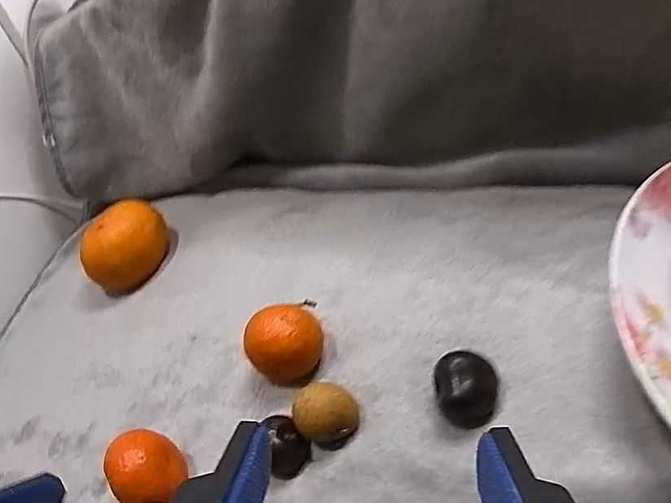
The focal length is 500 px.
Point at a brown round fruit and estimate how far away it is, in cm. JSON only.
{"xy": [326, 414], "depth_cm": 19.4}
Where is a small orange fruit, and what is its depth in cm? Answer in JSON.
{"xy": [144, 465], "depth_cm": 19.3}
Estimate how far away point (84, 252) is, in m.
0.323
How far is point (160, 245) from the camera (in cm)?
34.3
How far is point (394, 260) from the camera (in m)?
0.263
